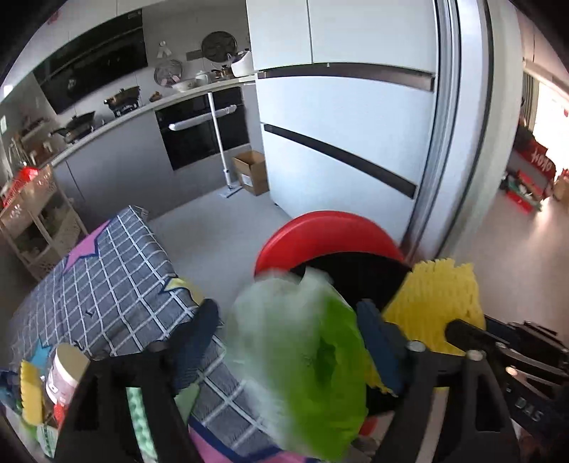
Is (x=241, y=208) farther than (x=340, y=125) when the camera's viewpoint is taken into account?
Yes

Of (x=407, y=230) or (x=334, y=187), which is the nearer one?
(x=407, y=230)

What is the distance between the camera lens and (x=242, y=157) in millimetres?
1447

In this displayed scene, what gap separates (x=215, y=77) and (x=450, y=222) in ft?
6.121

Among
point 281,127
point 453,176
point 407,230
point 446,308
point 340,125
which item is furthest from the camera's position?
point 281,127

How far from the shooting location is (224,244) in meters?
1.166

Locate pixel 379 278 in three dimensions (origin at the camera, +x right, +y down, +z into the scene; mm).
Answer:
(130, 49, 284)

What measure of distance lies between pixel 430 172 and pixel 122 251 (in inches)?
23.42

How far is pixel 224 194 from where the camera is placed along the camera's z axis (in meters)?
1.515

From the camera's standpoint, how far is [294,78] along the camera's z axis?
2.090 feet

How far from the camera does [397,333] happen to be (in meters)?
0.081

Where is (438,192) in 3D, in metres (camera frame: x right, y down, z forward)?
(0.269, -0.091, 0.313)

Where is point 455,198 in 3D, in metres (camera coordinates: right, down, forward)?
(0.291, -0.078, 0.289)

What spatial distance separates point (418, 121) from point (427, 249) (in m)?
0.290

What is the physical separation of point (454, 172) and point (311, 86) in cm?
55.7

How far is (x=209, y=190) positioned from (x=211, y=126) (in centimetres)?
47.8

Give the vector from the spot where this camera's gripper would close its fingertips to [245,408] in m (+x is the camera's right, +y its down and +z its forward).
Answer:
(-0.040, 0.130, 0.041)

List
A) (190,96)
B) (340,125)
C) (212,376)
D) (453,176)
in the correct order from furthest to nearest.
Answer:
(190,96) → (340,125) → (453,176) → (212,376)

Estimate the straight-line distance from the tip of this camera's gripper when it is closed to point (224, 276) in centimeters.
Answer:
94.3

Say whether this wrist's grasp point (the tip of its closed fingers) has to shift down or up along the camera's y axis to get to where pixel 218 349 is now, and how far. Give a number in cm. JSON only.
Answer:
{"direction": "down", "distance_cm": 8.6}

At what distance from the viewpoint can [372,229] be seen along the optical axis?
343 millimetres

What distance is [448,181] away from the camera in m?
0.286

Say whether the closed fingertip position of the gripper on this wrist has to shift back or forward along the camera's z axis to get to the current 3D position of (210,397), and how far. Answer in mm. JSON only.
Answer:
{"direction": "forward", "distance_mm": 48}

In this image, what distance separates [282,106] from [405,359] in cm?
95.0

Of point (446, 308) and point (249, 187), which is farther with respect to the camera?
point (249, 187)

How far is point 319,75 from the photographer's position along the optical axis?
21.16 inches

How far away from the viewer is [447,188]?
0.964ft
